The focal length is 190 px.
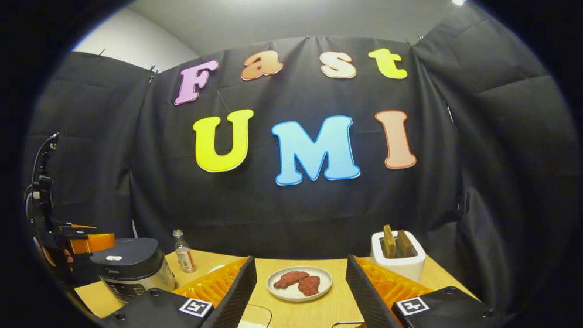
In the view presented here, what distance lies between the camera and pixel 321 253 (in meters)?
0.726

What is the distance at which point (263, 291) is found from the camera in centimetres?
44.1

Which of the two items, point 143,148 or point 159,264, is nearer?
point 159,264

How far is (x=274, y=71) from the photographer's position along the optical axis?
0.868 meters

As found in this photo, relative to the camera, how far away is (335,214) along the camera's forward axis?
2.454ft

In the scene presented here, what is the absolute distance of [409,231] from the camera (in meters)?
0.702

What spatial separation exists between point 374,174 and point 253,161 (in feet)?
1.734

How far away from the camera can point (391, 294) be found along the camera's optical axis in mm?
67

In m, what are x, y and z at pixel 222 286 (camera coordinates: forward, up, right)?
(0.082, -0.078, -0.042)

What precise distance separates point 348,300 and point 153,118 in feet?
4.428

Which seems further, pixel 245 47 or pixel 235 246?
pixel 245 47

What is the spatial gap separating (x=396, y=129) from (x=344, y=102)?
287 millimetres

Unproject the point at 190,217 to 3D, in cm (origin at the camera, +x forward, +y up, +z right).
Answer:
(81.3, -29.0, -51.0)

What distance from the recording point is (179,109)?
891 millimetres

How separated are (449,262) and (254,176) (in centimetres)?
103.7

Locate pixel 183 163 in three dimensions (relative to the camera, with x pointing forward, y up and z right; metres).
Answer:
(0.842, 0.014, -0.544)

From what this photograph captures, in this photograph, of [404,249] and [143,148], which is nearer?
[404,249]

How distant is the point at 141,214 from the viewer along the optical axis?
2.430 ft

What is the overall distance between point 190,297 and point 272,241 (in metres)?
0.762

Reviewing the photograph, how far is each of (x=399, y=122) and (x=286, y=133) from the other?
53.9cm

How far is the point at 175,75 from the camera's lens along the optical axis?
941 mm

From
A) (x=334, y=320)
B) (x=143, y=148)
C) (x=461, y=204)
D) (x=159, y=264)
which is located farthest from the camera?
(x=143, y=148)

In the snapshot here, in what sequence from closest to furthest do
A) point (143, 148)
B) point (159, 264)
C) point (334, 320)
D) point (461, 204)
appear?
point (334, 320), point (159, 264), point (461, 204), point (143, 148)
